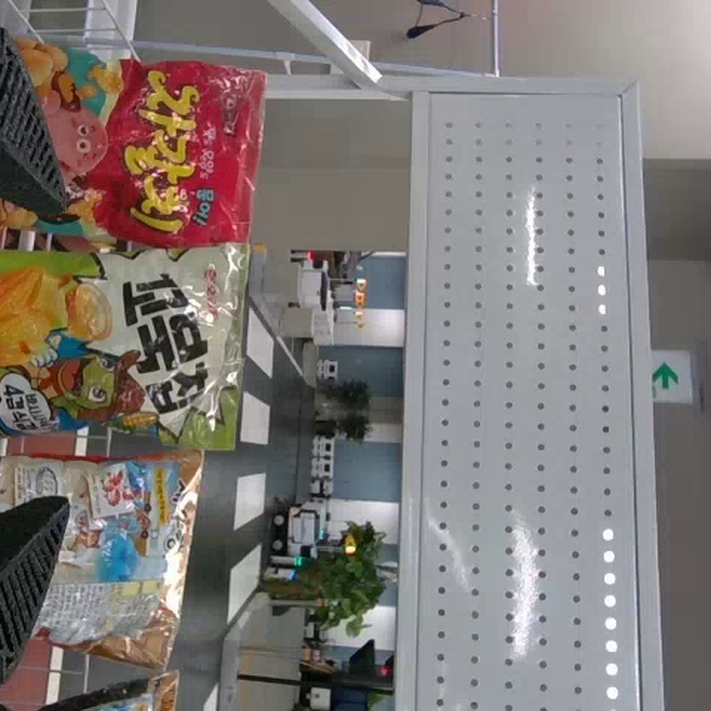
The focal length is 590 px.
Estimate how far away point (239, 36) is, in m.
1.895
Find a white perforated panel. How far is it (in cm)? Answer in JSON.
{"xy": [528, 400], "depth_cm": 45.5}
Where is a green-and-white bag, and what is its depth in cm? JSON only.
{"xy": [98, 348], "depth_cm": 42.8}
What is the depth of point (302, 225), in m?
2.263
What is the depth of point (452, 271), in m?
0.476
